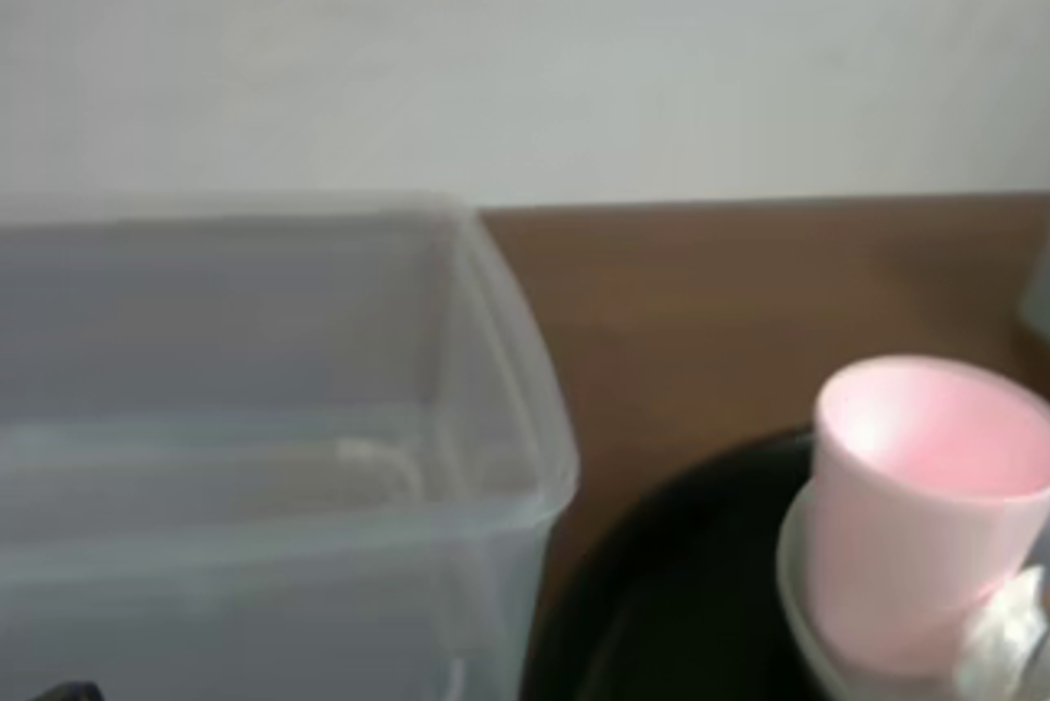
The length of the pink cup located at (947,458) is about 4.0 inches.
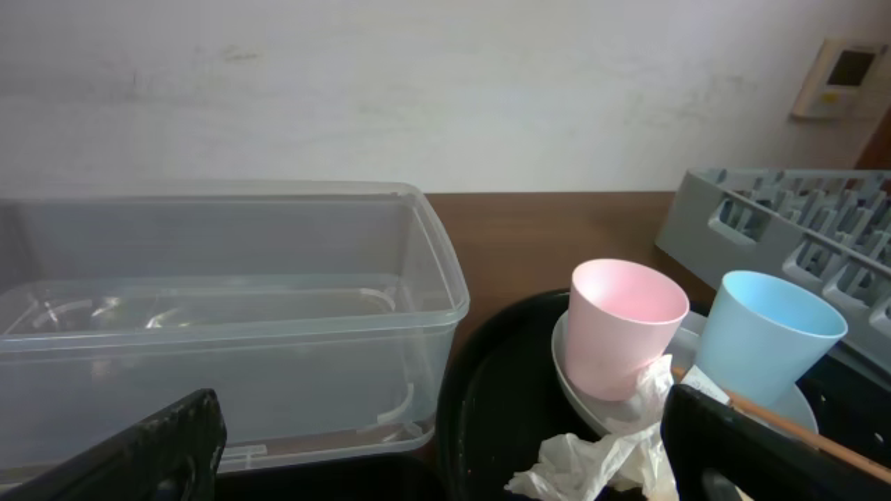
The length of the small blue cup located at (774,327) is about 3.8 inches.
